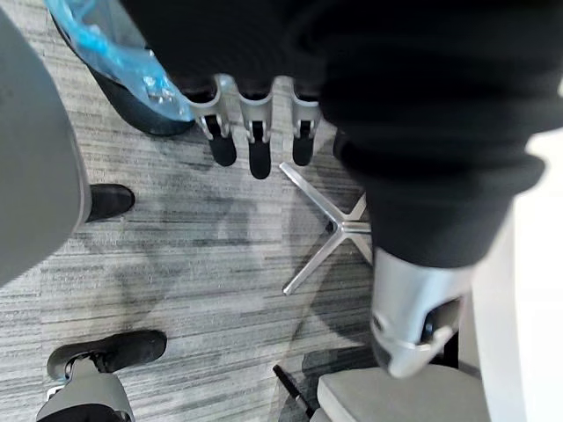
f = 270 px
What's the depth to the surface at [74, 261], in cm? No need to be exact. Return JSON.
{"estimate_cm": 49}
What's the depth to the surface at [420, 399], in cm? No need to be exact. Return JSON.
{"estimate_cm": 48}
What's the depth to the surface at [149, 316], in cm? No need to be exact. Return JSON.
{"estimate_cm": 54}
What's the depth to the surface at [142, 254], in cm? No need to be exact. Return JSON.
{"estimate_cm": 54}
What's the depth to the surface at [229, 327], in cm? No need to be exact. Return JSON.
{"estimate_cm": 61}
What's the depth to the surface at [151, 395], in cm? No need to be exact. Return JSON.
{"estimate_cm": 54}
